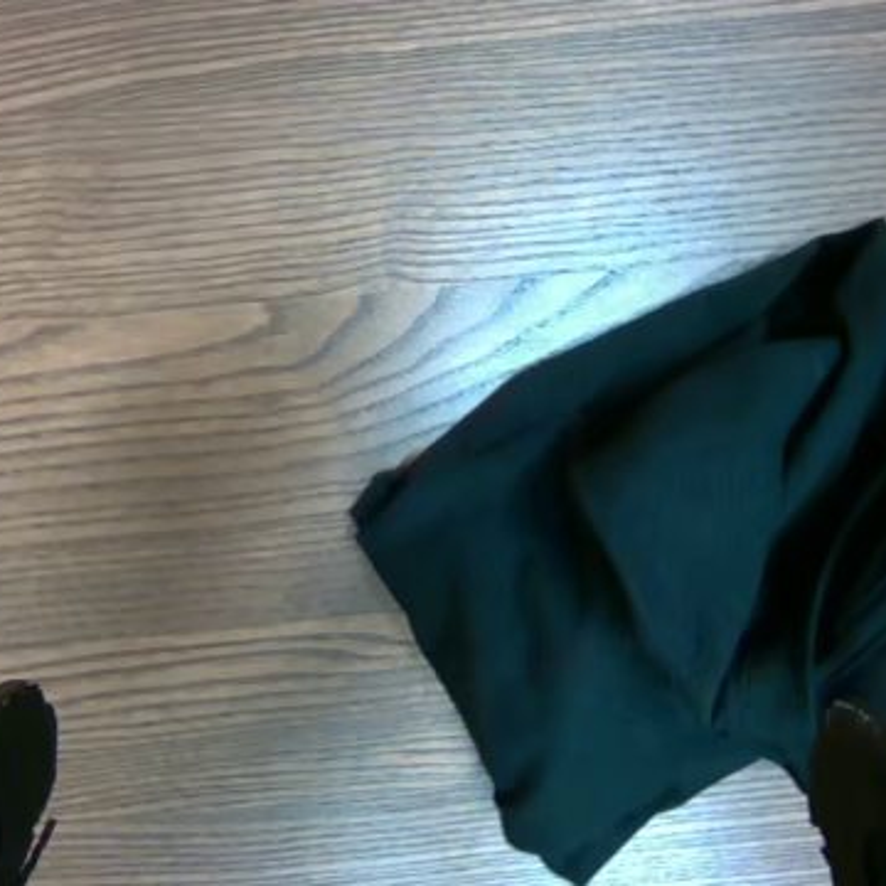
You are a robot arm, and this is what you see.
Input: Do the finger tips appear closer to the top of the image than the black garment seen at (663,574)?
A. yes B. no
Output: B.
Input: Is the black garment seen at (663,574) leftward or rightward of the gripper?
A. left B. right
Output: B.
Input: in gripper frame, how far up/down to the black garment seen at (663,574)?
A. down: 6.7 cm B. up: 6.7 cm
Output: A.
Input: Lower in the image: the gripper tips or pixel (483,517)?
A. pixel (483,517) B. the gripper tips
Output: B.
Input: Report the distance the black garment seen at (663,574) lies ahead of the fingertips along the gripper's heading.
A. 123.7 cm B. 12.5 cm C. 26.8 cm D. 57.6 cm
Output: B.
